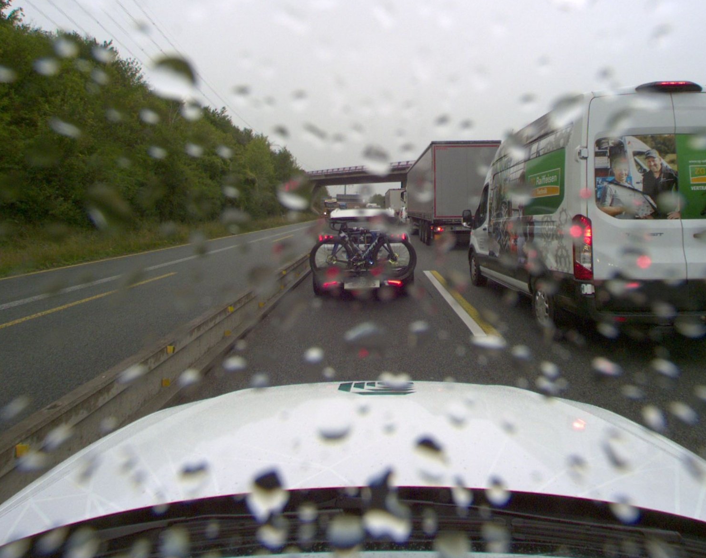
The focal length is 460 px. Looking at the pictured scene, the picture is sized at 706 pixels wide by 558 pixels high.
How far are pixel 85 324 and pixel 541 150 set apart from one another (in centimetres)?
645

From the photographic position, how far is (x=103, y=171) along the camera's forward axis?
70.7 ft

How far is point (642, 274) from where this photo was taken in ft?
14.1

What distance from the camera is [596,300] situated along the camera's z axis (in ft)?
14.3

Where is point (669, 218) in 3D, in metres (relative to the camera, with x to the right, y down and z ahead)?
(3.03, -0.57, 4.24)

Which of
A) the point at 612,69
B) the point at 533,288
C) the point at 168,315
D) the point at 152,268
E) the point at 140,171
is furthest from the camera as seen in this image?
the point at 140,171

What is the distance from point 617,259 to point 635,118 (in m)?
1.38

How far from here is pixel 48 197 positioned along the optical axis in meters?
19.0

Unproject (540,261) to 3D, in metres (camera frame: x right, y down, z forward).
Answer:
(2.22, -0.21, 5.36)

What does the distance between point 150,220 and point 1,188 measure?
9.06 meters

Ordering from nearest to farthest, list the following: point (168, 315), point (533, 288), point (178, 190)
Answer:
point (533, 288) < point (168, 315) < point (178, 190)

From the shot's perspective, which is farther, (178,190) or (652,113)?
(178,190)

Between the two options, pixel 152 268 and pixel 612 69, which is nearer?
pixel 612 69

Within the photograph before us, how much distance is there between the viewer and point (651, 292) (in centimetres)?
429

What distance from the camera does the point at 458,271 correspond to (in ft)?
36.4

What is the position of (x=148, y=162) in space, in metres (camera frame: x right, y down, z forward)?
(-12.41, -7.09, 27.78)

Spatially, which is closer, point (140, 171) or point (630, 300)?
point (630, 300)

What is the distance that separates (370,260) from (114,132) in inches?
943

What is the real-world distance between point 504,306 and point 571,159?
3.11 meters

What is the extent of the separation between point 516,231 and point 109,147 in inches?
965

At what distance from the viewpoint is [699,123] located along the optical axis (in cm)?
417

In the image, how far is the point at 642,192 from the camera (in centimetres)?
425

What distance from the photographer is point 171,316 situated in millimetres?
6950
